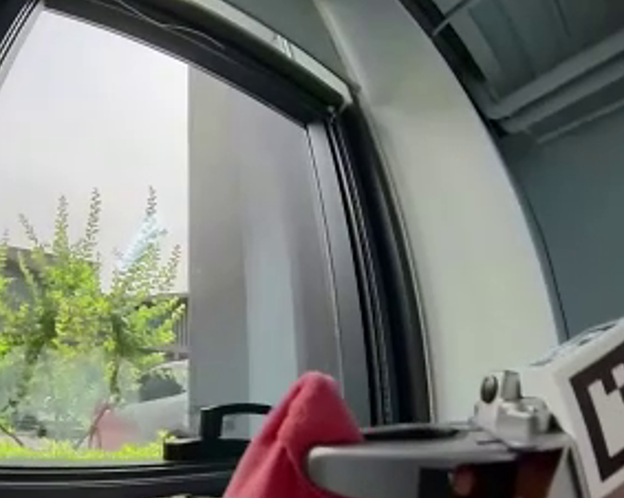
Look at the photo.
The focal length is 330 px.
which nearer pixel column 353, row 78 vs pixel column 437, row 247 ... pixel column 437, row 247
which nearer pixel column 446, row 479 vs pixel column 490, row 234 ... pixel column 446, row 479
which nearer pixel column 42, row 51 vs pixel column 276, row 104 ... pixel column 42, row 51
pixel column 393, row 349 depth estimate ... 24.3 inches
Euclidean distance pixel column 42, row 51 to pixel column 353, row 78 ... 28.5 inches
